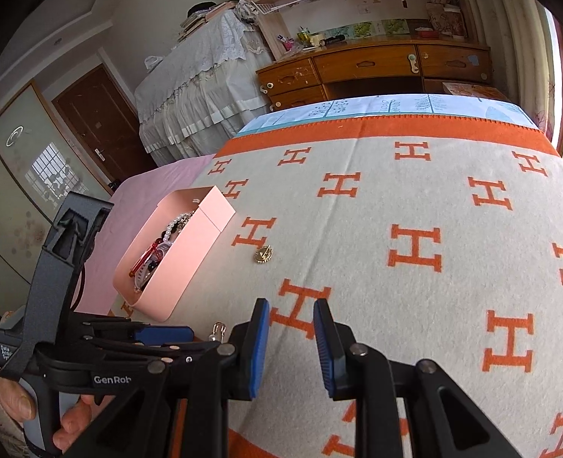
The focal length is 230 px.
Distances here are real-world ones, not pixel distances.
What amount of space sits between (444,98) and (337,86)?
845 mm

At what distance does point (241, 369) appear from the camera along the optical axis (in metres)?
0.069

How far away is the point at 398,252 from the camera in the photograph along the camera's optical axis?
6.81 inches

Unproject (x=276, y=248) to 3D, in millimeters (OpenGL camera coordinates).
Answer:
(-5, -19, -233)

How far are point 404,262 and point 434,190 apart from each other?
0.307ft

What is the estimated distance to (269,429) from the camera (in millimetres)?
119

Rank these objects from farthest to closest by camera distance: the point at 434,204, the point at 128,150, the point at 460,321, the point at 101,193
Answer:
the point at 128,150 → the point at 101,193 → the point at 434,204 → the point at 460,321

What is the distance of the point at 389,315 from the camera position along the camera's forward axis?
0.144m

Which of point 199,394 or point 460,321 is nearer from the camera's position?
point 199,394

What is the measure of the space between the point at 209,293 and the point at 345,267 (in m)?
0.142

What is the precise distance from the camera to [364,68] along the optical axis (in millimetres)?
819

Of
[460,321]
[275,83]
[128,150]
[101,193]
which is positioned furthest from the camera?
[128,150]

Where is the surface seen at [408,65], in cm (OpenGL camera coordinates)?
(52.5, 71.0, -69.4)

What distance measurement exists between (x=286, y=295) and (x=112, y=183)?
3044 millimetres

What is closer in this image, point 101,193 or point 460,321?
point 460,321

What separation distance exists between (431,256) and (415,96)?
380mm

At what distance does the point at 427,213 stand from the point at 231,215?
0.232 m

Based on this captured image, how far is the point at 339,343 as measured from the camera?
81mm

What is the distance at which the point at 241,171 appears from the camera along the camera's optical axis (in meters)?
0.383

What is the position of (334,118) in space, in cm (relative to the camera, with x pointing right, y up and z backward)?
(9.7, 20.7, -39.2)

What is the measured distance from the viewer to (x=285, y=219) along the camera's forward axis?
0.840 feet

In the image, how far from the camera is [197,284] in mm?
249

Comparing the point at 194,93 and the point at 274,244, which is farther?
the point at 194,93
